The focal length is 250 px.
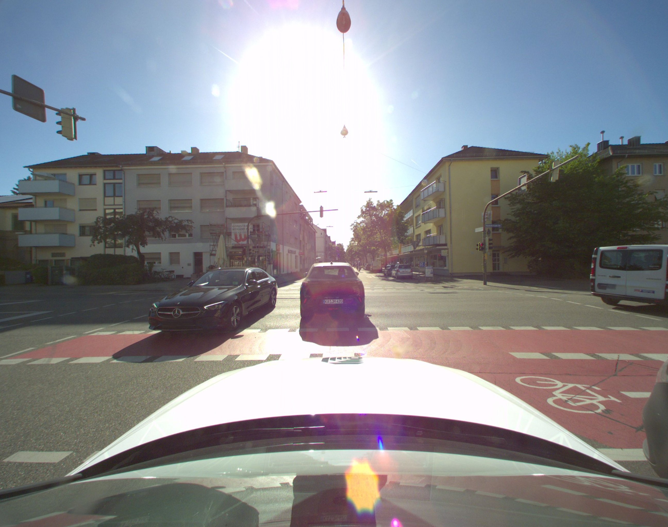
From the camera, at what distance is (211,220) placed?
2658 cm

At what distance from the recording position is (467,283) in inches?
695

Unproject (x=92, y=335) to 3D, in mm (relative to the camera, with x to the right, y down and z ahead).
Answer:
(-5603, 1664, 5686)

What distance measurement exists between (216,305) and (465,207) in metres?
26.5

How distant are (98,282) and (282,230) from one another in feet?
57.0

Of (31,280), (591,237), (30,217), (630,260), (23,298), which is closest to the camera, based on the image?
(630,260)

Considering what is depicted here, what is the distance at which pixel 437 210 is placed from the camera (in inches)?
1037

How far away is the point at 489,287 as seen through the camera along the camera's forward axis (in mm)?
15405

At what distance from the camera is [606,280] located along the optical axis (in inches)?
308

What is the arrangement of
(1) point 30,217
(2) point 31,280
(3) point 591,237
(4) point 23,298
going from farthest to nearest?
(1) point 30,217
(2) point 31,280
(3) point 591,237
(4) point 23,298

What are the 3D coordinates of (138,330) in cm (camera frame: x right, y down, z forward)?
(-485, 164, 605)

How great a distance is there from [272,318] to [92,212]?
32468 mm

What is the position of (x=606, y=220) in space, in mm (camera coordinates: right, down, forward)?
(19004, -2897, 17741)

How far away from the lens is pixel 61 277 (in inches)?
785

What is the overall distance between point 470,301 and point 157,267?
1176 inches

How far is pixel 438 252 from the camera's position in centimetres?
2916

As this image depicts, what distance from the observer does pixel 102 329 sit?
6261 mm

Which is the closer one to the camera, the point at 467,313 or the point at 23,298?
the point at 467,313

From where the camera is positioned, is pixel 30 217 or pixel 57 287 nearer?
pixel 57 287

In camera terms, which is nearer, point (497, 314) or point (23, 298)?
point (497, 314)

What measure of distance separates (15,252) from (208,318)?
3891 centimetres

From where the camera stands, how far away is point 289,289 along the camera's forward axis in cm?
1508

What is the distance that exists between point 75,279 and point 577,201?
40.4 metres
